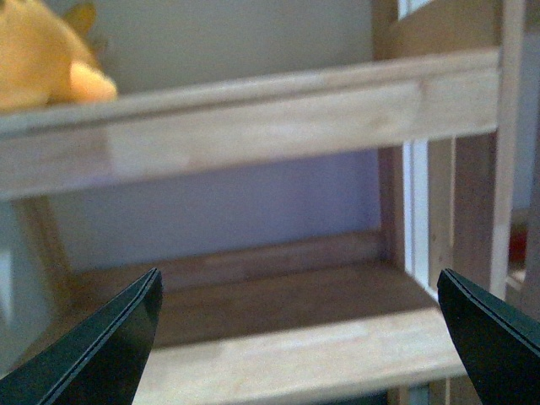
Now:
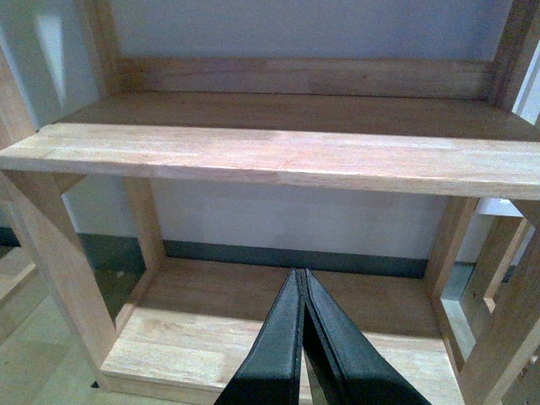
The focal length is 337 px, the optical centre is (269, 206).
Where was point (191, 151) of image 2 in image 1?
[150, 391]
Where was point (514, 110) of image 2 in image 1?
[407, 269]
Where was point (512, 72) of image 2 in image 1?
[396, 240]
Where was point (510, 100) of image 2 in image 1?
[402, 262]
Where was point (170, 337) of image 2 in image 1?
out of view
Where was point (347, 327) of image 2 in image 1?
on the gripper
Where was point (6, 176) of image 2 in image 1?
out of view
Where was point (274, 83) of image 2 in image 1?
[213, 276]
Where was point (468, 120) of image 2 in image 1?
[375, 290]
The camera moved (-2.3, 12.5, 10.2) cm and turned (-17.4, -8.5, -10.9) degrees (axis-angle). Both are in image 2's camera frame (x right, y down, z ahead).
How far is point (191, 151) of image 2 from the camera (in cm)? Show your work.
Same point in image 1: (150, 391)
Lens distortion: small
Corrected for the turn = (150, 391) rotated by (17.4, 8.5, 10.9) degrees = (193, 252)
Shift in y = 252 - 151 = 101 px
Pixels from centre = 252 - 206 = 46 px
Depth = (focal length * move down - pixels from centre * move ahead) / shift = (337 * 12.5 - 46 * 10.2) / 101 = (4212.5 - 469.2) / 101 = 3743.3 / 101 = 37.1 cm
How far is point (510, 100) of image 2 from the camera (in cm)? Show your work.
Same point in image 1: (402, 262)
Lens distortion: small
Corrected for the turn = (402, 262) rotated by (17.4, 8.5, 10.9) degrees = (457, 190)
Shift in y = 190 - 100 = 90 px
Pixels from centre = 190 - 206 = -16 px
Depth = (focal length * move down - pixels from centre * move ahead) / shift = (337 * 12.5 - (-16) * 10.2) / 90 = (4212.5 - (-163.2)) / 90 = 4375.7 / 90 = 48.6 cm
